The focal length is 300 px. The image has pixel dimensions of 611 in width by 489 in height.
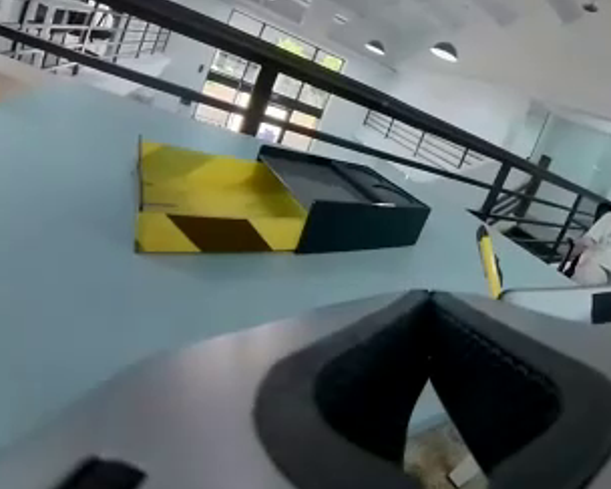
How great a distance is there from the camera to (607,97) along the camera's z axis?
250.9cm

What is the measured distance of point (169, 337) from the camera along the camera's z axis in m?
0.261

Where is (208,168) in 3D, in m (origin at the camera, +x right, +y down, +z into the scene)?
(-0.156, -0.112, 0.491)

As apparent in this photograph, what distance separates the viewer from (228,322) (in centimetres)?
29.4

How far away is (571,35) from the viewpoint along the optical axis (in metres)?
2.751

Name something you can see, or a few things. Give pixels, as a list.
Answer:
- knife (489, 260)
- box (268, 212)

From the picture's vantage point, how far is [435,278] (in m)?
0.468

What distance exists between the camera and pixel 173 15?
0.680 m

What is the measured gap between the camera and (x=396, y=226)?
48.9 cm

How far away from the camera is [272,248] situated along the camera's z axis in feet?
1.328
